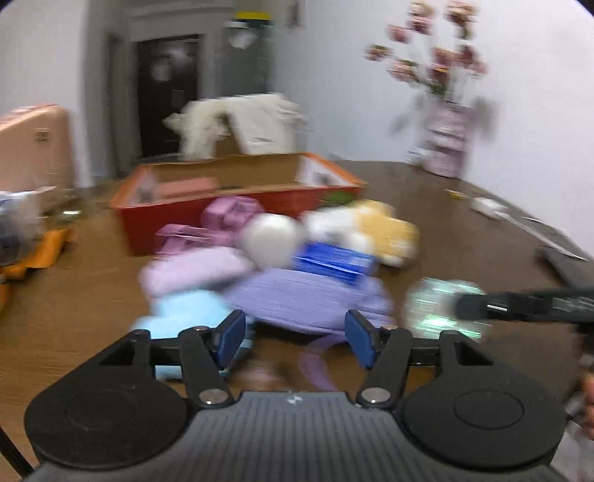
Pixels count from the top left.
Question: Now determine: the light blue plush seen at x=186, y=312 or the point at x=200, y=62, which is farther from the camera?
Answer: point at x=200, y=62

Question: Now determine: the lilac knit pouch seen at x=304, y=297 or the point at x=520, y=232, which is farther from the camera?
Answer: point at x=520, y=232

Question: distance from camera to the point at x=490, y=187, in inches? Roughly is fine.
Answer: 27

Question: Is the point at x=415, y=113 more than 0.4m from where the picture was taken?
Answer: yep

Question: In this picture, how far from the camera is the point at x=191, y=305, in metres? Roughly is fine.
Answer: 0.20

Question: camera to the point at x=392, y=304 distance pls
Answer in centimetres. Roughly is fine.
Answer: 27

